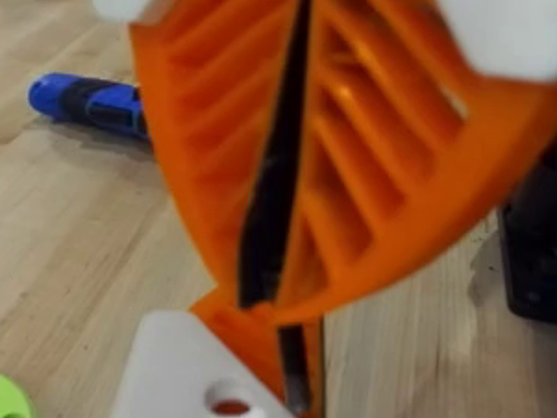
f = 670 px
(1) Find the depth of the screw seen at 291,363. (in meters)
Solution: 0.159 meters.
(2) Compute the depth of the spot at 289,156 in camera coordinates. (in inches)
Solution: 5.0 inches.
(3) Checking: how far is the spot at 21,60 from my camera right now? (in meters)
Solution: 0.710 meters.
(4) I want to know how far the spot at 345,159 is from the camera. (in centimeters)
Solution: 11.8 centimeters.
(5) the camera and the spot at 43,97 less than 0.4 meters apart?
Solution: No.
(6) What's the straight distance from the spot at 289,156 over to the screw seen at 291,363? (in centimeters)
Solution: 5.6 centimeters.
